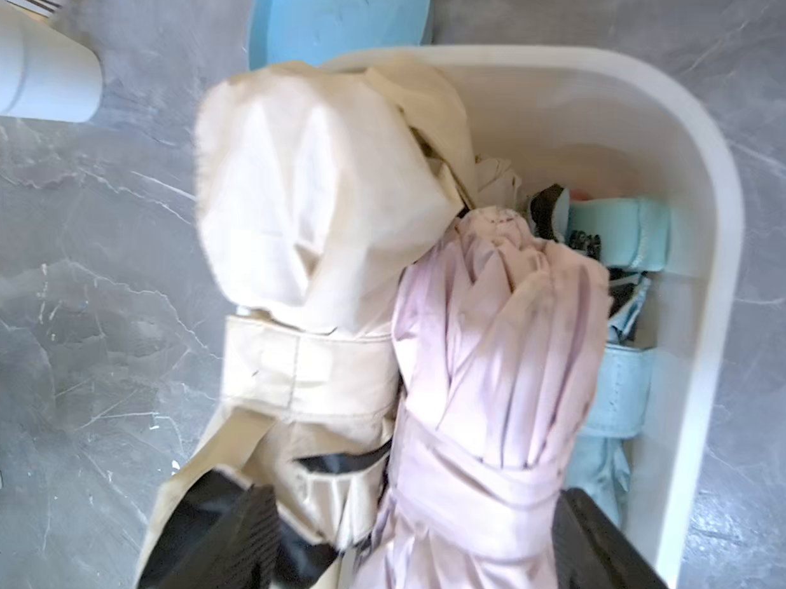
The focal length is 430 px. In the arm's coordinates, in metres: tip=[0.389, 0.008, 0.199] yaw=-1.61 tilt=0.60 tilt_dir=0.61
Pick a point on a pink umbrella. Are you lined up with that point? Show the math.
Pink umbrella: at (502, 308)
Spot straight below the gripper: (449, 452)
Offset right in the picture ≈ 0.014 m
Offset up in the picture ≈ 0.041 m
Picture right, in the arm's axes = (cos(yaw), sin(yaw)) = (cos(-1.61), sin(-1.61)) = (-0.039, -0.999)
Picture up, in the arm's axes = (-sin(yaw), cos(yaw)) = (0.999, -0.039)
Move = offset right × picture right + offset up × picture up = 0.014 × (-0.039, -0.999) + 0.041 × (0.999, -0.039) = (0.040, -0.016) m
New position = tip + move = (0.389, 0.008) + (0.040, -0.016) = (0.429, -0.008) m
Length of the move = √(0.040² + (-0.016)²) = 0.043 m
Lined up (within 0.02 m)? 0.043 ≥ 0.02, so no
